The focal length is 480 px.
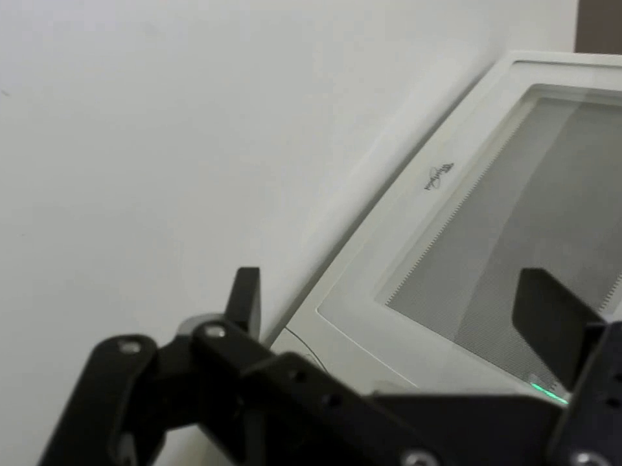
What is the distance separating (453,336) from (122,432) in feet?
1.197

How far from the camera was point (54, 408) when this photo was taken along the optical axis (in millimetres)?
358

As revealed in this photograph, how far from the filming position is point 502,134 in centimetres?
50.5

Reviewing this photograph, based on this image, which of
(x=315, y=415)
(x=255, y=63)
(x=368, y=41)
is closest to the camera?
(x=315, y=415)

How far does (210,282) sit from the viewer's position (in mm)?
418

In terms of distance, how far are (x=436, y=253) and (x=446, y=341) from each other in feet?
0.306

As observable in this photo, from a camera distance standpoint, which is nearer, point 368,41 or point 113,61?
point 113,61

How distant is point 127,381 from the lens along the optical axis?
9.4cm

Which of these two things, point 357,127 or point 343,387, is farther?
point 357,127

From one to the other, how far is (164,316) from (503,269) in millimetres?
301

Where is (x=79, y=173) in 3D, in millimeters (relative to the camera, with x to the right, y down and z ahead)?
(-154, -40, 312)

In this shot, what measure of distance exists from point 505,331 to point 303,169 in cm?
22.3

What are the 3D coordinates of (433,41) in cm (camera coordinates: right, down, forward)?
(12.6, -20.0, 49.9)

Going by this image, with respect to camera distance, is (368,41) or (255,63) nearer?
(255,63)

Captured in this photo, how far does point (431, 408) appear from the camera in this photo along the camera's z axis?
92mm

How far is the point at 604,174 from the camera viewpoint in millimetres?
445

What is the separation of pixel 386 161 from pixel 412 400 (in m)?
0.443

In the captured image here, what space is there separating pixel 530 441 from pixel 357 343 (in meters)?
0.353

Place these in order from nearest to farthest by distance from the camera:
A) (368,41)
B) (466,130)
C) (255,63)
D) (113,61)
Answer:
(113,61), (255,63), (368,41), (466,130)

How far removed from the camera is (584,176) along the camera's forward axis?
45.2 cm

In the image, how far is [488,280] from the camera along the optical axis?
431 millimetres

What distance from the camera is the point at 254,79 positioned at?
376 mm

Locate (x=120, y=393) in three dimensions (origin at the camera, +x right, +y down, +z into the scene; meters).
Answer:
(-0.037, 0.031, 0.090)
